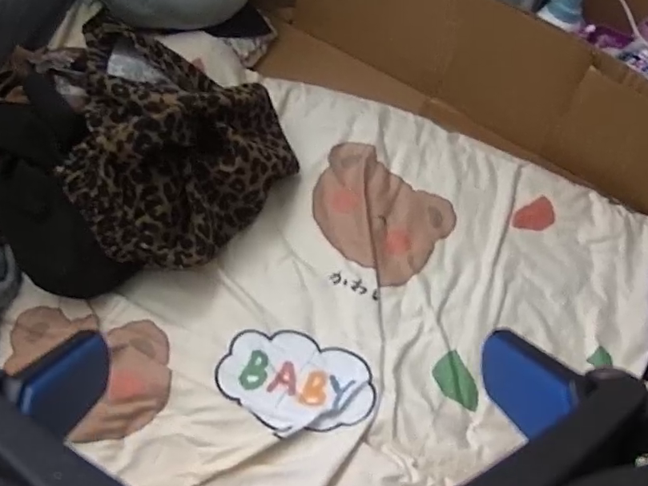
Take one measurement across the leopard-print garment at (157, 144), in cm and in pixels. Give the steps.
True size ~ 29.0 cm
Opposite edges: (72, 67), (246, 226)
Size in the image = sqrt((246 - 72)**2 + (226 - 67)**2) = 236 px
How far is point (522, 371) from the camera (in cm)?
11.5
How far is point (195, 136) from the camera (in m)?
0.65
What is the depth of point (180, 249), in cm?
64.7
